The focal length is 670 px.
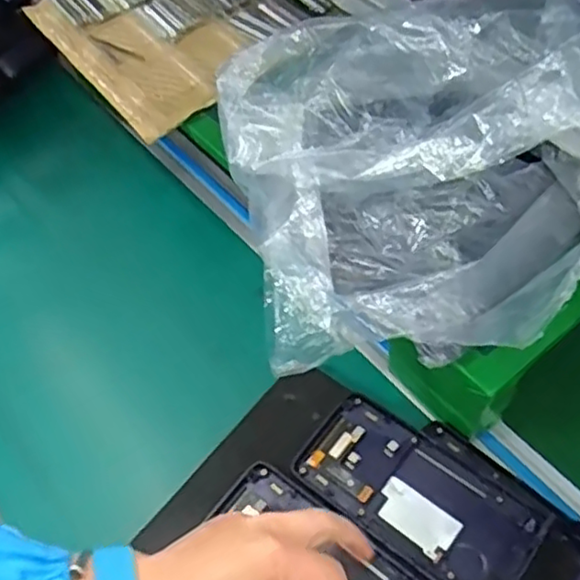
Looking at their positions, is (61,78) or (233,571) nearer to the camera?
(233,571)

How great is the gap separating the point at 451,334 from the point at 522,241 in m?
0.074

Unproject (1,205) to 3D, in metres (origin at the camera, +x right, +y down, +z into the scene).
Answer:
(-0.331, -0.097, 0.775)

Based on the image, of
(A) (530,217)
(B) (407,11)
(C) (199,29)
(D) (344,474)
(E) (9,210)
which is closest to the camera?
(B) (407,11)

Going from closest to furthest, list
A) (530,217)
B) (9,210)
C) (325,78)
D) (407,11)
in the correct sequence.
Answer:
(407,11) < (325,78) < (530,217) < (9,210)

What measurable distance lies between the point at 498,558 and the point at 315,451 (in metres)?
0.141

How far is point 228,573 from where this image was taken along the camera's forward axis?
34.6 centimetres

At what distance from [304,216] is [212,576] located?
0.700 ft

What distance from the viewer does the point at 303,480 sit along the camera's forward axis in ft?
1.560

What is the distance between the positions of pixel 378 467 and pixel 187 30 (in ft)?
1.492

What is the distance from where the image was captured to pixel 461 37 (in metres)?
0.324

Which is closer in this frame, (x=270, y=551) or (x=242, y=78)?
(x=270, y=551)

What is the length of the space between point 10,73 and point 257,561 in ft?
2.083

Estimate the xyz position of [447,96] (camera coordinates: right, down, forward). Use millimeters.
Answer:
(80, -98, 341)

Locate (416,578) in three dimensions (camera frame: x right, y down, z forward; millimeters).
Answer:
(81, 186, 427)

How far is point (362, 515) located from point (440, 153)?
253mm

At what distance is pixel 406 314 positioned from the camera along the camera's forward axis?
1.363 feet

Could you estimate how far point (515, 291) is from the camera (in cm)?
41.4

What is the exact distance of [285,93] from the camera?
1.265 feet

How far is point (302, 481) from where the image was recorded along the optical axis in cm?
47.5

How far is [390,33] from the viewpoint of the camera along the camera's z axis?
341 millimetres

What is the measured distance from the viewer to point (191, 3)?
73.0cm

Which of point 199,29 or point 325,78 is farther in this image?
point 199,29
